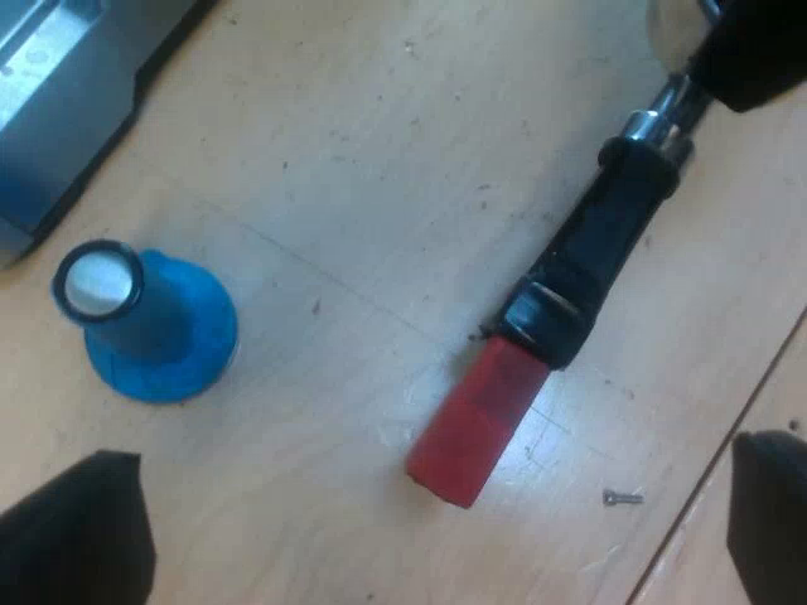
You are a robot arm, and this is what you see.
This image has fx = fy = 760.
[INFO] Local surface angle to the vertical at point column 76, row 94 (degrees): 12
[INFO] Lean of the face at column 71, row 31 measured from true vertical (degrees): 67
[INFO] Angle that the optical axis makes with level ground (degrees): 77
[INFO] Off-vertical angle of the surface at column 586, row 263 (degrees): 88
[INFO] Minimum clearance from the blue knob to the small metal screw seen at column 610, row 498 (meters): 0.14
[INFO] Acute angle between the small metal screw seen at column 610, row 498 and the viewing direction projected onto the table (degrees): 85
